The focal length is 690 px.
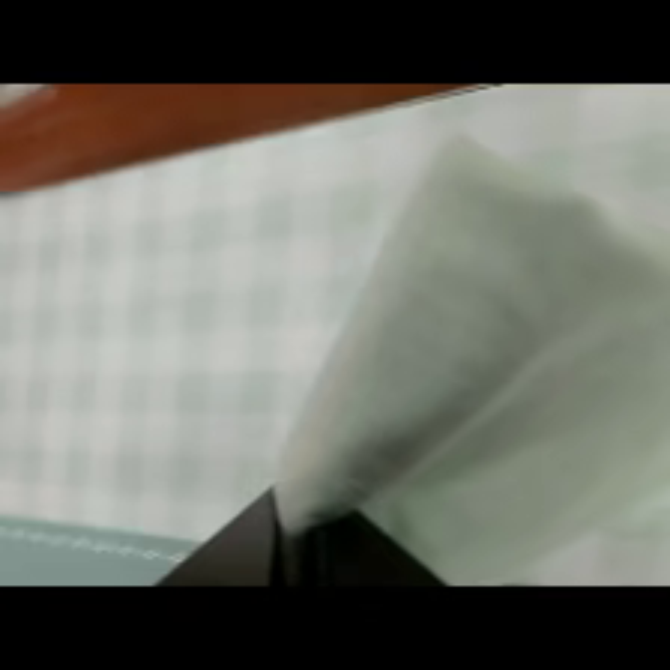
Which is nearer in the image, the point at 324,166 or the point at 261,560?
the point at 261,560

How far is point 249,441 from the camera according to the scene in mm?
625

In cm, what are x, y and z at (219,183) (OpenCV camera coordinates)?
(-6.9, -18.3, 66.6)

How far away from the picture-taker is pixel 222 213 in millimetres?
661

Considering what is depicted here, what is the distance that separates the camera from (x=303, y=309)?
60.4 centimetres

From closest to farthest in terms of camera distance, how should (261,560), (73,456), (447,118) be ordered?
1. (261,560)
2. (447,118)
3. (73,456)

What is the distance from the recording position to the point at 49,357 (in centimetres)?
78.3

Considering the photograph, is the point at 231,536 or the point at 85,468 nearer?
the point at 231,536

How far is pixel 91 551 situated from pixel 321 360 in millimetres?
342

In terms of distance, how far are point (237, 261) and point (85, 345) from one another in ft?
0.716

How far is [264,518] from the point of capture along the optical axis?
16.7 centimetres

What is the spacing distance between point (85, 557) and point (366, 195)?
1.557 ft

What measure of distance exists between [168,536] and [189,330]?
0.202 meters

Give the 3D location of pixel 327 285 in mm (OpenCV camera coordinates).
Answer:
(32, -75, 593)

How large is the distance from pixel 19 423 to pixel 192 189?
1.146ft

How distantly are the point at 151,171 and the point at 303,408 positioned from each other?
12.41 inches

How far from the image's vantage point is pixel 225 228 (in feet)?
2.159

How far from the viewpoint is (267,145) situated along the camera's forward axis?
2.100ft

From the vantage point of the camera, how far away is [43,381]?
2.582 ft

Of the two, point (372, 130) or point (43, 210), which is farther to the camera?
point (43, 210)

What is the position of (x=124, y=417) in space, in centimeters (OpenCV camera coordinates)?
(-17.5, 4.7, 71.9)

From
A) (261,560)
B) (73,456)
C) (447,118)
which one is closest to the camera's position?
(261,560)

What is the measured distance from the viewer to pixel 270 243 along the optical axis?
2.064ft
